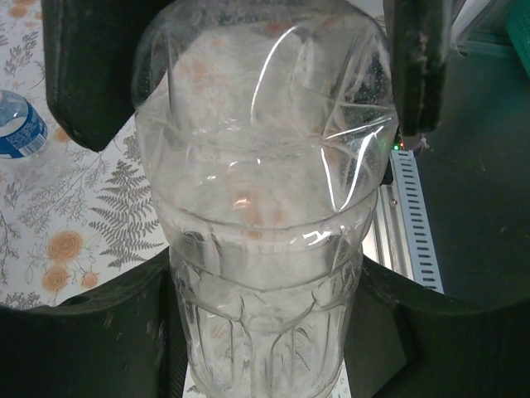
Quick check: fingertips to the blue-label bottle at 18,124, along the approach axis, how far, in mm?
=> The blue-label bottle at 18,124: 196 mm.
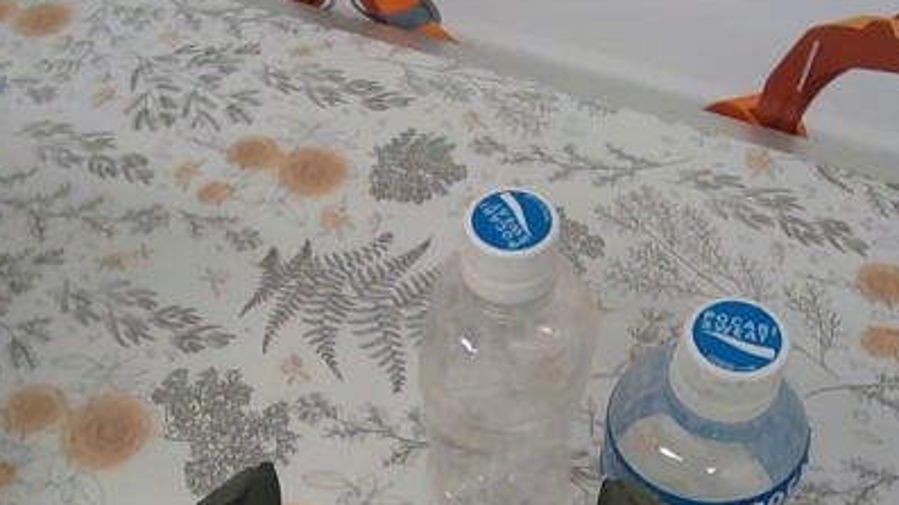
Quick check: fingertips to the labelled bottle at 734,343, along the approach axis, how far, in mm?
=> The labelled bottle at 734,343: 84 mm.
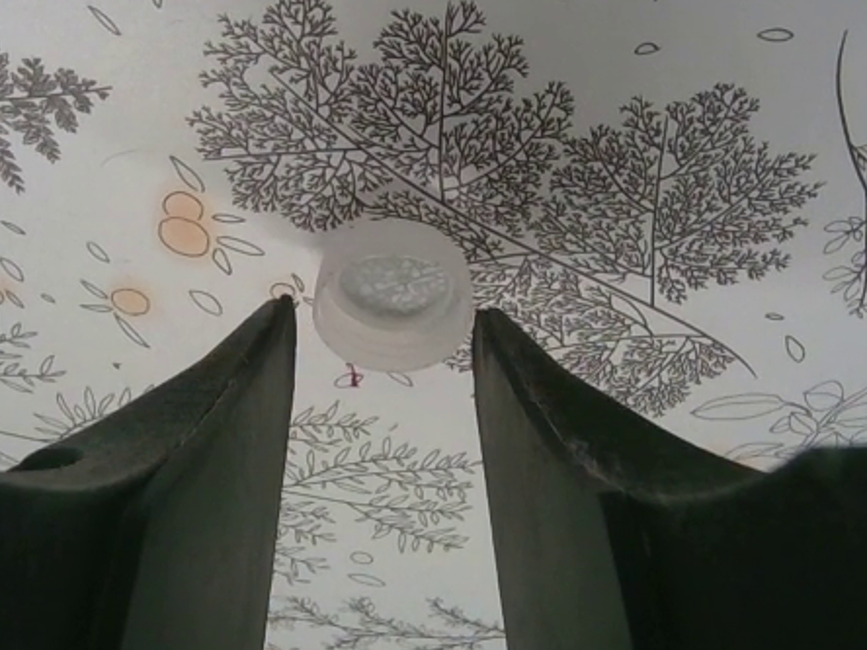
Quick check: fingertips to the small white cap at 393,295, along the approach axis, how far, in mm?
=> The small white cap at 393,295: 12 mm.
